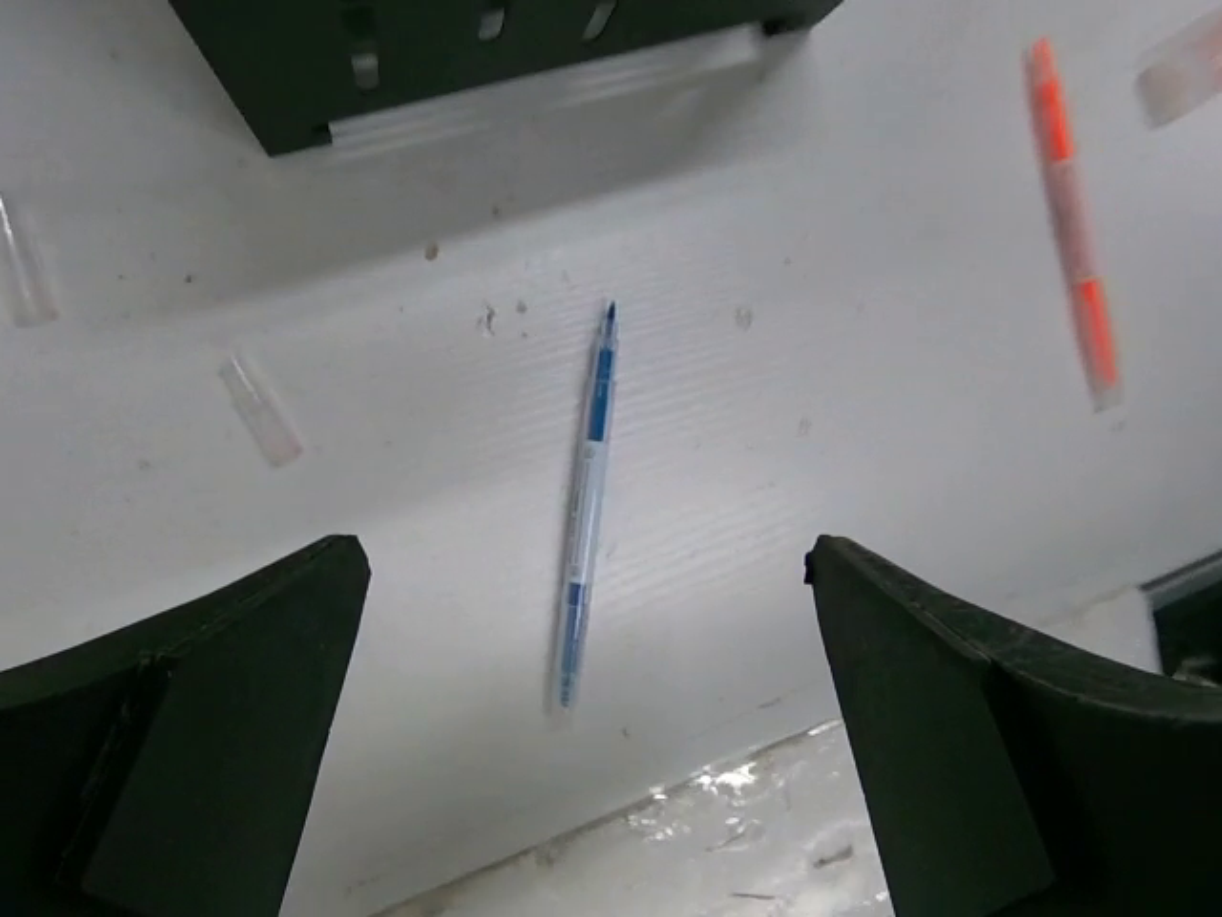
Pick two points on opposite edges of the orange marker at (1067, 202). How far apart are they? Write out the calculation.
True size ≈ 14.7 cm
Endpoints: (1034, 45), (1110, 406)
Apparent size = sqrt((1110 - 1034)^2 + (406 - 45)^2) = 369 px
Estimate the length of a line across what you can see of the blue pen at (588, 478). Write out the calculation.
True size ≈ 14.0 cm
Endpoints: (561, 709), (610, 305)
Apparent size = sqrt((610 - 561)^2 + (709 - 305)^2) = 407 px
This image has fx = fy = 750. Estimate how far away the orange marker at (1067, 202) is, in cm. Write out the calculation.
Distance from the camera = focal length * true size / apparent size = 750 * 14.7 / 369 = 29.9 cm
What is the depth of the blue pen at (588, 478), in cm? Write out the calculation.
Distance from the camera = focal length * true size / apparent size = 750 * 14.0 / 407 = 25.8 cm
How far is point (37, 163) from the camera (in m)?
0.205
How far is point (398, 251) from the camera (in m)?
0.232
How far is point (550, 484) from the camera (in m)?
0.253
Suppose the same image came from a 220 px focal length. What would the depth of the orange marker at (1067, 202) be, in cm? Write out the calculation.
Distance from the camera = focal length * true size / apparent size = 220 * 14.7 / 369 = 8.8 cm
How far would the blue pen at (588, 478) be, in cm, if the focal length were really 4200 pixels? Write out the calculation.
Distance from the camera = focal length * true size / apparent size = 4200 * 14.0 / 407 = 144.5 cm
